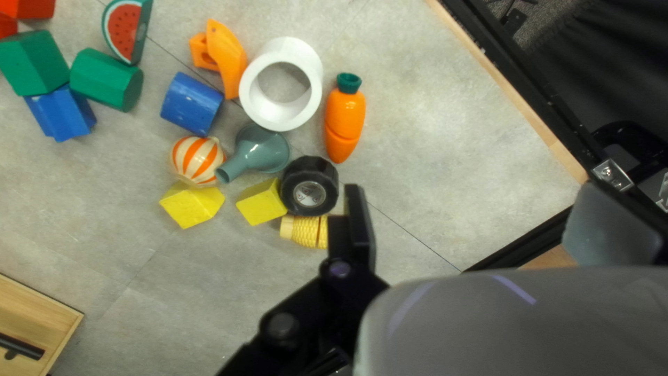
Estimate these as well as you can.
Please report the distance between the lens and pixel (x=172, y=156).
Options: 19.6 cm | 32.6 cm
32.6 cm
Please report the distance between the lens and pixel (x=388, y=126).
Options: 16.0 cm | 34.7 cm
34.7 cm
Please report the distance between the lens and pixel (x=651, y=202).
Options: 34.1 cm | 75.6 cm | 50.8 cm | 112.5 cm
34.1 cm
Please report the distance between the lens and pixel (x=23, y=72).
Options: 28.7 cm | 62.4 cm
28.7 cm
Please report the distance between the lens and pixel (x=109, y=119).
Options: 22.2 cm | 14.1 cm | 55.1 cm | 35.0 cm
35.0 cm
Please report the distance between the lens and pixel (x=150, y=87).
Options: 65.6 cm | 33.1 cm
33.1 cm
